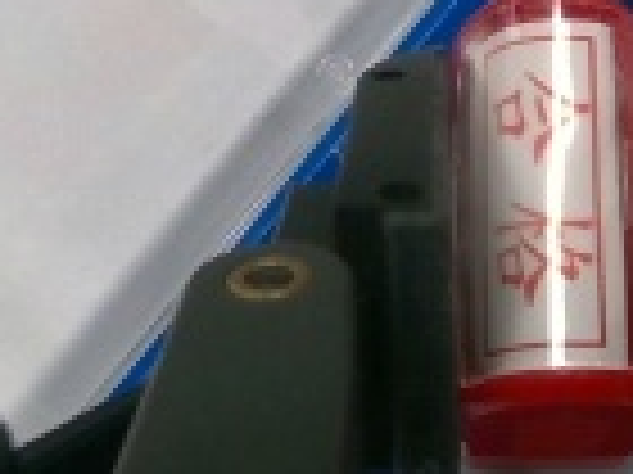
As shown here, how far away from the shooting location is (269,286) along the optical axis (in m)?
0.082

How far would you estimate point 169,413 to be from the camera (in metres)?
0.067

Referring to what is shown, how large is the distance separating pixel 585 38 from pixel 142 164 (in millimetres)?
84

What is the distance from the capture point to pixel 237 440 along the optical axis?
0.210 feet

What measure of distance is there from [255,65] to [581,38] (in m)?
0.074

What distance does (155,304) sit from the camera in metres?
0.155

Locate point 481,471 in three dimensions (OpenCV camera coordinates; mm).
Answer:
(20, 28, 113)

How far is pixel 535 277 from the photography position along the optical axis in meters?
0.097

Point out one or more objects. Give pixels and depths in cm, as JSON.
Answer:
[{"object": "red stamp", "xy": [553, 232], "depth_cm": 9.8}]

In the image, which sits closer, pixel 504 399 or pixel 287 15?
pixel 504 399

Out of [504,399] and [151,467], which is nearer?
[151,467]

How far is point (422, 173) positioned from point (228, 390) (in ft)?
0.097

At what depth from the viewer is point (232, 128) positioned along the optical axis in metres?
0.164

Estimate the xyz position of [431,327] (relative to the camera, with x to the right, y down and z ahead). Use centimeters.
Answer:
(1.0, 0.8, 8.5)

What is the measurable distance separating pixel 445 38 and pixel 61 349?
0.074 metres

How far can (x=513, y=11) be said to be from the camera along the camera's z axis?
0.108 metres

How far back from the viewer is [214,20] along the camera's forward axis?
0.172 metres
